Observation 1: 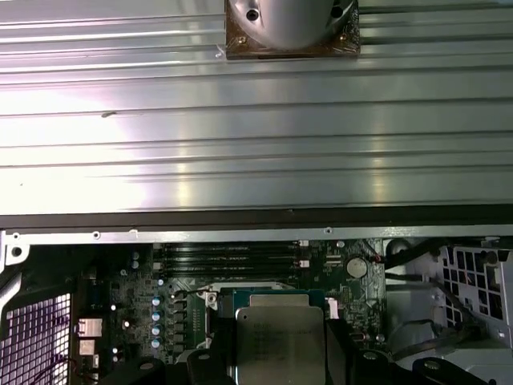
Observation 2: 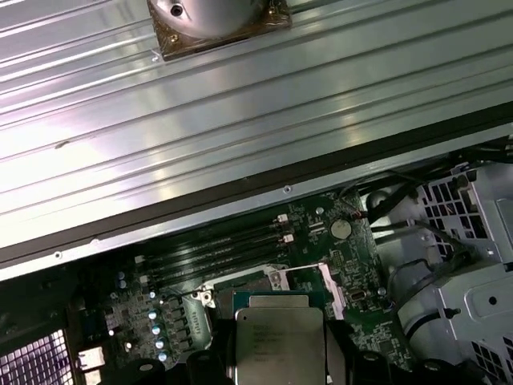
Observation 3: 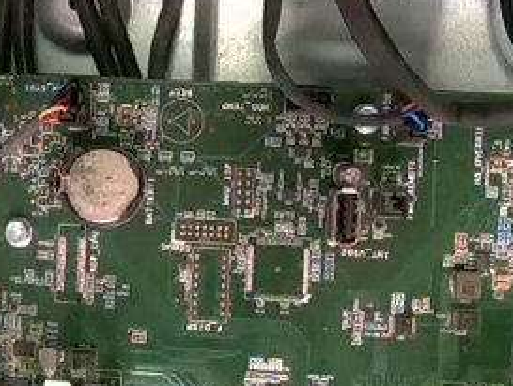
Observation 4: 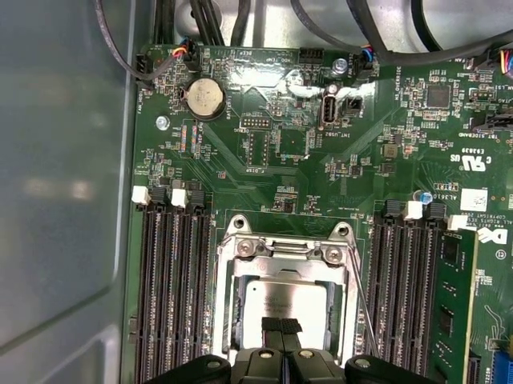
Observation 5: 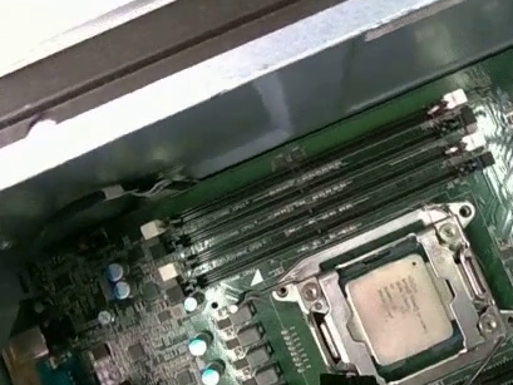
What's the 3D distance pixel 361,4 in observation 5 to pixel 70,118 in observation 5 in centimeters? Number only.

5.6

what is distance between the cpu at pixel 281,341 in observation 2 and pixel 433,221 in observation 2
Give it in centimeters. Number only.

24.4

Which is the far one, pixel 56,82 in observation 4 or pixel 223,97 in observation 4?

pixel 223,97 in observation 4

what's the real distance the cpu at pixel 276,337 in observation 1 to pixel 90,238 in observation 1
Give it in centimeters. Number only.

12.4

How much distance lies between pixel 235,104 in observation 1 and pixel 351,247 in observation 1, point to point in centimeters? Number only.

21.1

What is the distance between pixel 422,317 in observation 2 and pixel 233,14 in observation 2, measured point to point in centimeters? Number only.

37.8

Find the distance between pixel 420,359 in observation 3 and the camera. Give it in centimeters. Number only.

20.4

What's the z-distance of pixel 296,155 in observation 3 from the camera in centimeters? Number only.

20.4

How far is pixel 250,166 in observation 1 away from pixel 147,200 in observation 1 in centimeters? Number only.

12.7

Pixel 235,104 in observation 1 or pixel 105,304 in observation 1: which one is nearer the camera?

pixel 105,304 in observation 1

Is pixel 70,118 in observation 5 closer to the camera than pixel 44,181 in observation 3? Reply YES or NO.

YES

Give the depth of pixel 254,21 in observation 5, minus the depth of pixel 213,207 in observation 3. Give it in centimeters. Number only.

-11.5

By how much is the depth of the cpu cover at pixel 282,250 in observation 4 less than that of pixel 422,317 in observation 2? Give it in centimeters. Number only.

15.5

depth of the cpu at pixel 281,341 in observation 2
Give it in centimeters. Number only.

15.0

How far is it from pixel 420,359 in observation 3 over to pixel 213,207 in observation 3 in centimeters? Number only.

6.9

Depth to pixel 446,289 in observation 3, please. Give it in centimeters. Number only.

20.5

